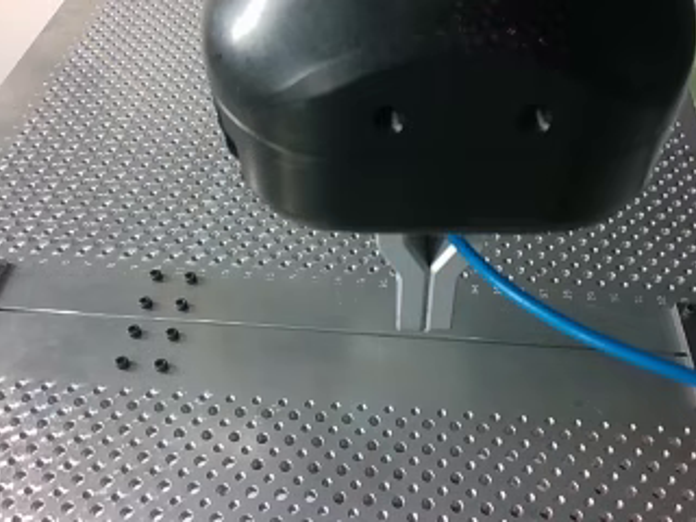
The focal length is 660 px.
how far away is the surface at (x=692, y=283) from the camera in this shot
57.0 centimetres
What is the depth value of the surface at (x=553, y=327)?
54.3 centimetres
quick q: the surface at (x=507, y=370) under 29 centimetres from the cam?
Nope
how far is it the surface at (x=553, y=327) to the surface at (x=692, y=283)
13.9 centimetres
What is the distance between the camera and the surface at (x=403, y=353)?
52.5 centimetres
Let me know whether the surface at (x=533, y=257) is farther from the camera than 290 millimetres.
Yep
